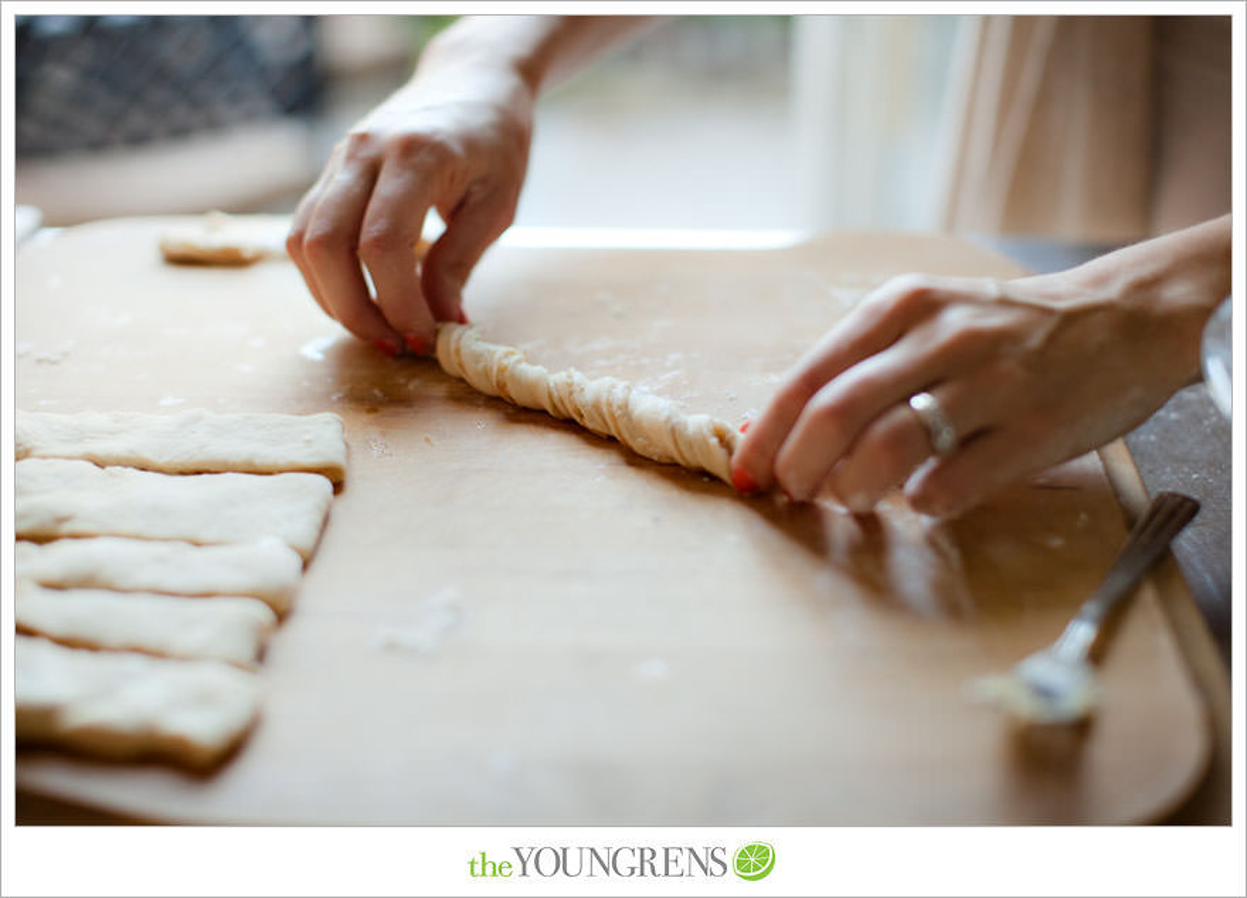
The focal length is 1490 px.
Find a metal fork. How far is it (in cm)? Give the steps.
Position in the image: (1071, 652)
Edge pixels: (1020, 717), (1185, 496)
Span in pixels = √((1185 - 1020)² + (717 - 496)²) = 276 px
Actual span ≈ 8.4 cm
Distance from the camera = focal length × actual span / span in pixels = 1490 × 8.4 / 276 = 45.3 cm
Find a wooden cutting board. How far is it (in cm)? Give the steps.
Position in the image: (611, 568)
Edge pixels: (24, 407), (1206, 730)
Span in pixels = √((1206 - 24)² + (730 - 407)²) = 1225 px
Actual span ≈ 40.7 cm
Distance from the camera = focal length × actual span / span in pixels = 1490 × 40.7 / 1225 = 49.5 cm
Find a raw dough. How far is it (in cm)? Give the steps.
Position in the image: (187, 441)
Edge pixels: (17, 435), (343, 446)
Span in pixels = √((343 - 17)² + (446 - 435)²) = 326 px
Actual span ≈ 12.5 cm
Distance from the camera = focal length × actual span / span in pixels = 1490 × 12.5 / 326 = 57.1 cm
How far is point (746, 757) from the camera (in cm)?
43.8
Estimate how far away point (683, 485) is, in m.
0.556
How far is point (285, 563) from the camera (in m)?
0.500
